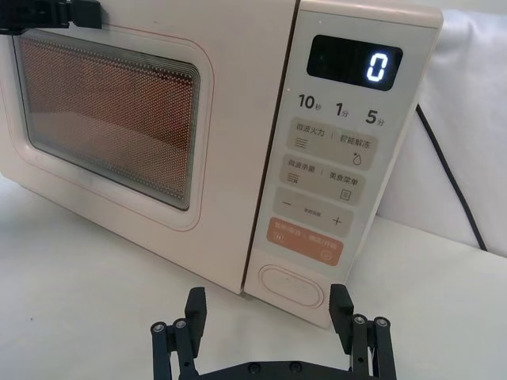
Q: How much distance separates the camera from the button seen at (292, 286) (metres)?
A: Its depth is about 0.261 m.
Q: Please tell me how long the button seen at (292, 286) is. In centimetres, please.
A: That's around 5.7 cm.
